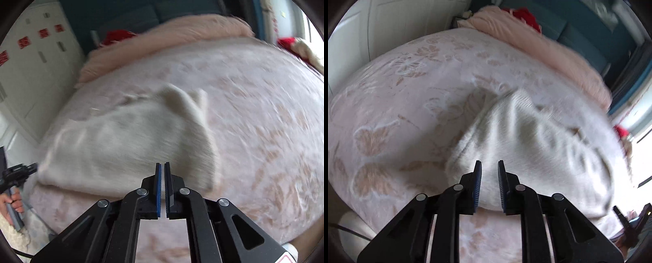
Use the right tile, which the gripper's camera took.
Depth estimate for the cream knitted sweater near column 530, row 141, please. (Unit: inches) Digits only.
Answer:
7.8
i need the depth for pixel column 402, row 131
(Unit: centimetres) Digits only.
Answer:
15.5
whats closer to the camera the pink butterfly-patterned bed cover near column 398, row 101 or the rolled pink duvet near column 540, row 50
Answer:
pink butterfly-patterned bed cover
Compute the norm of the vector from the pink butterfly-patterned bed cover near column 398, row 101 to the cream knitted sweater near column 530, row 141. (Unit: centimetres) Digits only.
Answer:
24.4
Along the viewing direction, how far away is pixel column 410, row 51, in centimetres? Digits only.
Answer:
26.8
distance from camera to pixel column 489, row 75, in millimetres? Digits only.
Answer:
325
